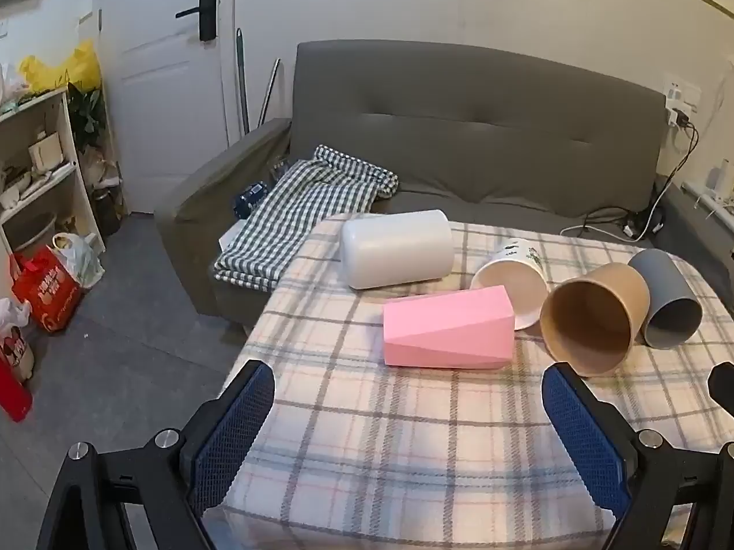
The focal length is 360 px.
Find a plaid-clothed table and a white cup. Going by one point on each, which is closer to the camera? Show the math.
Plaid-clothed table: at (420, 437), depth: about 22.7 cm
White cup: at (397, 249), depth: about 32.6 cm
Comparison: 22.7 < 32.6
Answer: plaid-clothed table
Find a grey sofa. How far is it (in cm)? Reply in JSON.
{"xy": [466, 126], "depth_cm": 93.8}
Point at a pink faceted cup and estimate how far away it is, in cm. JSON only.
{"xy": [447, 329], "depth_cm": 24.9}
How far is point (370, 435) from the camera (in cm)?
22.6
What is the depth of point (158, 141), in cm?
124.0
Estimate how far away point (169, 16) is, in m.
0.901
